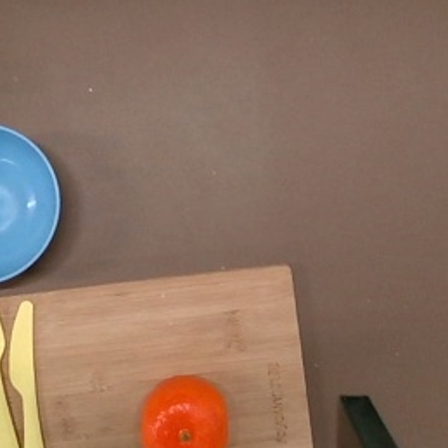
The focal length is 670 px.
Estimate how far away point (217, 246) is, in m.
0.611
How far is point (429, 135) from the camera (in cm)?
62.5
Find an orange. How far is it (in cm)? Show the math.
Position in the image: (184, 422)
Edges: (142, 424), (227, 424)
Apparent span = 227 − 142 = 85 px
True span ≈ 6.8 cm
Depth = focal length × true span / apparent span = 670 × 6.8 / 85 = 53.6 cm
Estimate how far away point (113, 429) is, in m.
0.578
